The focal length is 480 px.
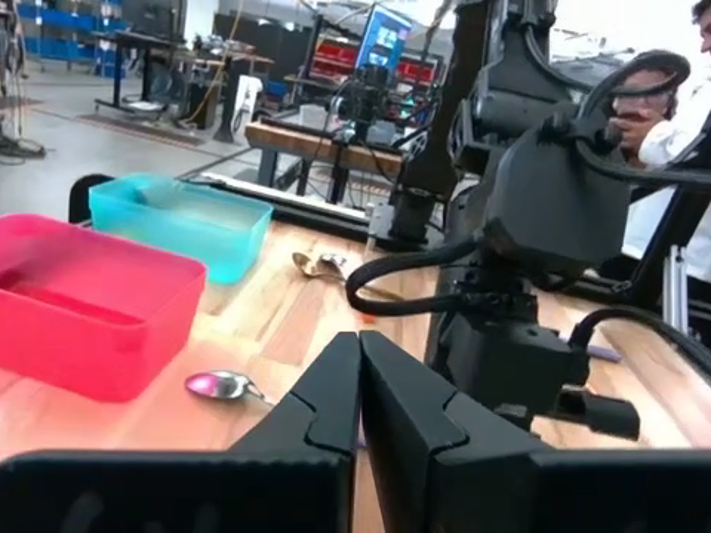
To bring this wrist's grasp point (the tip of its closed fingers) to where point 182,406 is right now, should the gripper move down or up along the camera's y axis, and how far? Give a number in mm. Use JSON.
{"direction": "down", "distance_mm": 79}

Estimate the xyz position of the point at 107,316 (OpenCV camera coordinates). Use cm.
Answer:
(-21.8, 4.4, 40.4)

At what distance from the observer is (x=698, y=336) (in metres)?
0.752

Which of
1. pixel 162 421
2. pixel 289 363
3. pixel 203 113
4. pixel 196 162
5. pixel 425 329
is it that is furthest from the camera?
pixel 203 113

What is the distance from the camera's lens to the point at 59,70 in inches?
194.31

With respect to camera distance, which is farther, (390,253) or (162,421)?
(390,253)

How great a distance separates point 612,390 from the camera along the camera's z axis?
1.686 ft

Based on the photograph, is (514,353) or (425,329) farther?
(425,329)

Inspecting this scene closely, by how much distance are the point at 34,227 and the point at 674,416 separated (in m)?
0.631

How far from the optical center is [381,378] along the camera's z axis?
0.271 feet

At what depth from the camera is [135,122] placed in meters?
4.846

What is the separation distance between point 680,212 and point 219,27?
4.480 meters

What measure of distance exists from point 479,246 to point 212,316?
11.11 inches

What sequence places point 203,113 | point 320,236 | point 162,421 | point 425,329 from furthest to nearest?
point 203,113 → point 320,236 → point 425,329 → point 162,421

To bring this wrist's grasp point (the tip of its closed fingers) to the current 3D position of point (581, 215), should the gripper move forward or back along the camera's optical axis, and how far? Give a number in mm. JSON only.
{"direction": "forward", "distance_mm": 117}

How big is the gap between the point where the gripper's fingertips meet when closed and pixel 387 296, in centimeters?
48.6

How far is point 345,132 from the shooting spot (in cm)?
183.9

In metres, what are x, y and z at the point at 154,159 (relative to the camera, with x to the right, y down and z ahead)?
(-1.747, -0.932, 4.051)

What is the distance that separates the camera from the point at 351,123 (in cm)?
189.7

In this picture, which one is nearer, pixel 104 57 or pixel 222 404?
pixel 222 404

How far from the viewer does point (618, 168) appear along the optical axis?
0.230 metres

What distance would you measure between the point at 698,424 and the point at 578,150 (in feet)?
1.342

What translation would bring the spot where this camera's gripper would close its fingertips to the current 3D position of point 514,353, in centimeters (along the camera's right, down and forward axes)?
(7.5, 2.2, 12.7)

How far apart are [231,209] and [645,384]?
0.521 meters

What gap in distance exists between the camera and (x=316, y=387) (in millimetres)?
75

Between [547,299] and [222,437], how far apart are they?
55.0 centimetres

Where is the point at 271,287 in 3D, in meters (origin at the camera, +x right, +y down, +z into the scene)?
(-0.096, 0.025, 0.539)
